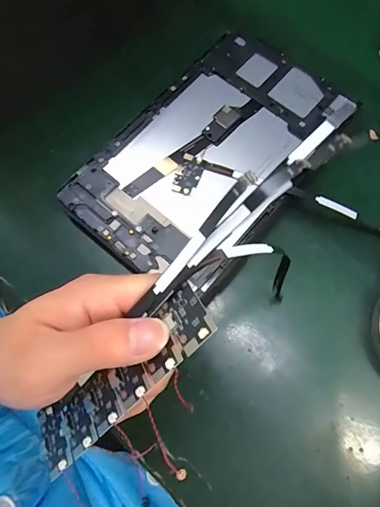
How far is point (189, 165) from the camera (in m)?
0.31
